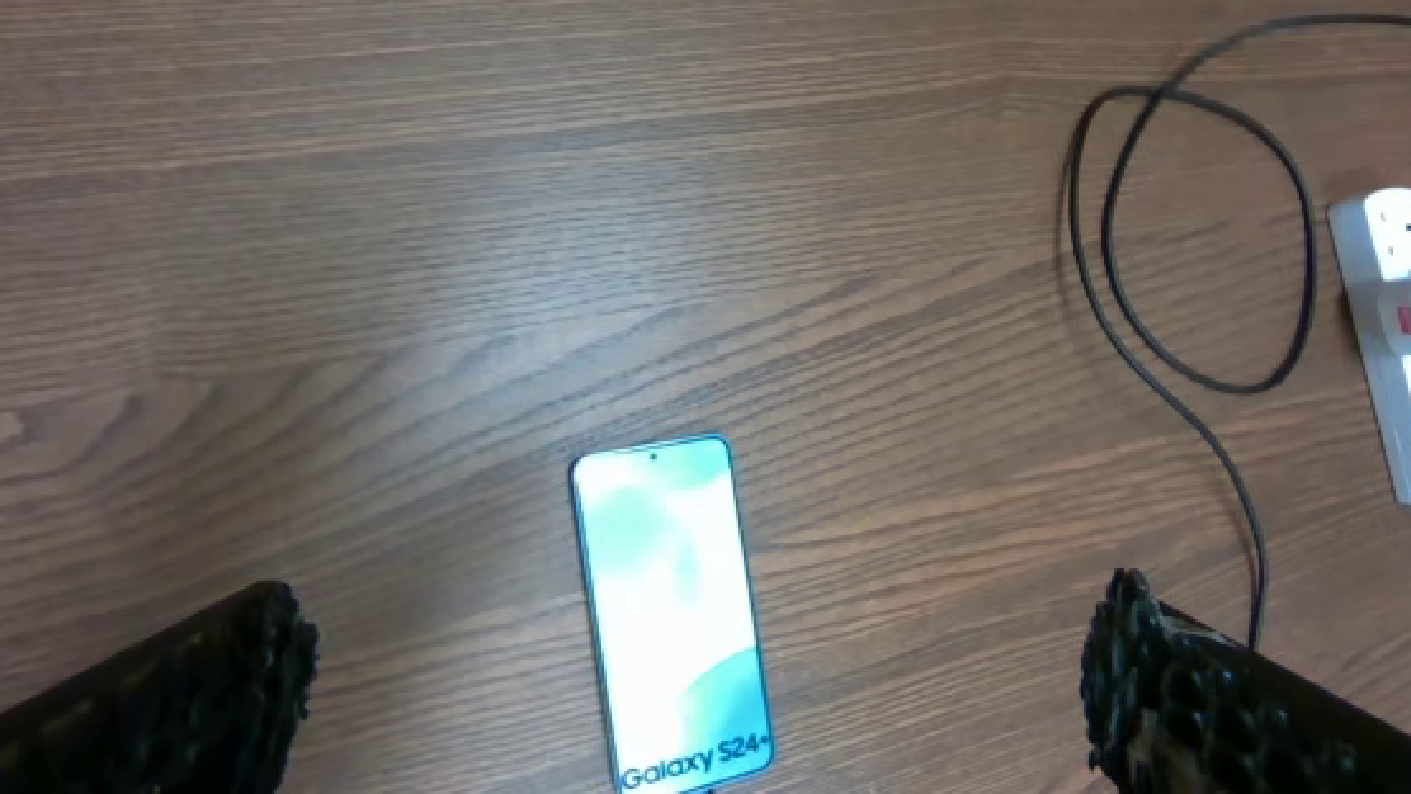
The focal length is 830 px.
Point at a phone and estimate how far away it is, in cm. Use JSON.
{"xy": [653, 490], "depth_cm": 37.9}
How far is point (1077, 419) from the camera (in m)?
0.467
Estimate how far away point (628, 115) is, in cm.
40.3
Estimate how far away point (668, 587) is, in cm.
37.8
